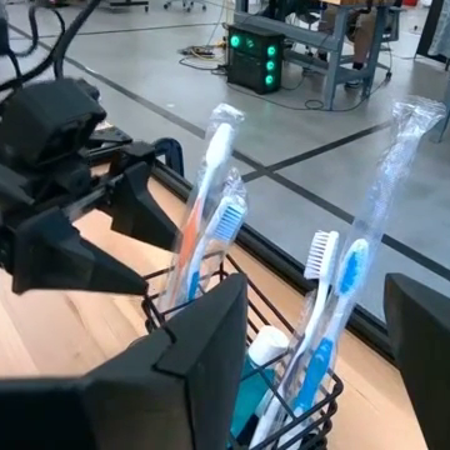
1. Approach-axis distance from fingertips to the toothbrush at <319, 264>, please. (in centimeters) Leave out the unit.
12.5
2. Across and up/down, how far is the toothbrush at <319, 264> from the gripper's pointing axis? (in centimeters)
right: 1.1 / down: 5.5
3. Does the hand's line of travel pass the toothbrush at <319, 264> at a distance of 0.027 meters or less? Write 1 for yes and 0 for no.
0
